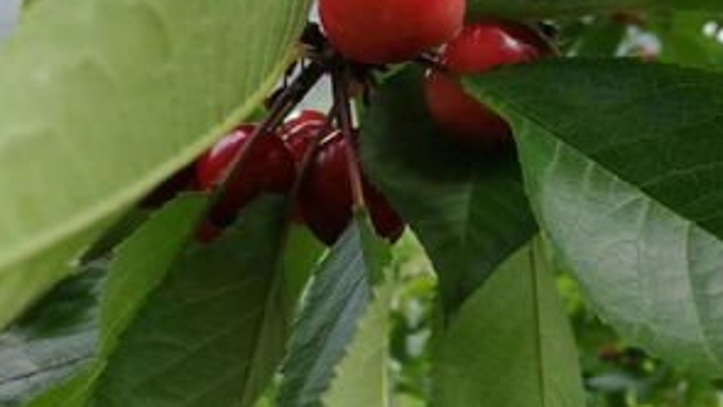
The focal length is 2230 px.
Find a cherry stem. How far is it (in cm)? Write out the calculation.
Location: (268, 126)
Opposite edges: (207, 214), (317, 60)
Span in the image = √((317 - 207)² + (214 - 60)²) = 189 px
True span ≈ 3.2 cm
Depth = focal length · true span / span in the image = 2230 · 3.2 / 189 = 37.8 cm
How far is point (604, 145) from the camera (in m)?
0.342
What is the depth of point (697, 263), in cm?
33.0
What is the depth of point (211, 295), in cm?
36.3
